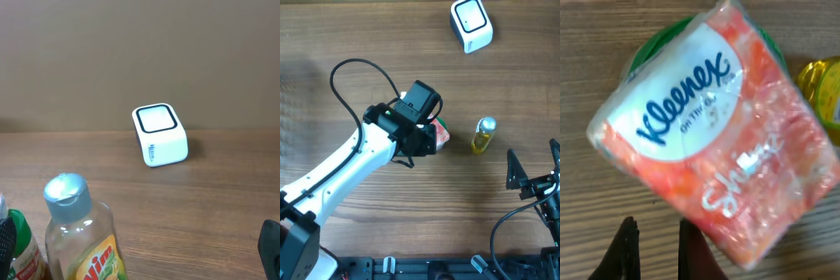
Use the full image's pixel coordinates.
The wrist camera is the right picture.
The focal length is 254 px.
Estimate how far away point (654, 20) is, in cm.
16.5
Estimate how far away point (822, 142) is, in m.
0.08
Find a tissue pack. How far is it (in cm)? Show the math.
Location: (728, 132)
Edge pixels: (663, 197), (787, 74)
Size in the image = √((787 − 663)² + (197 − 74)²) = 175 px
True size ≈ 5.1 cm
Depth = focal length × true size ÷ size in the image = 254 × 5.1 ÷ 175 = 7.4 cm
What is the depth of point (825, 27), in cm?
19.3
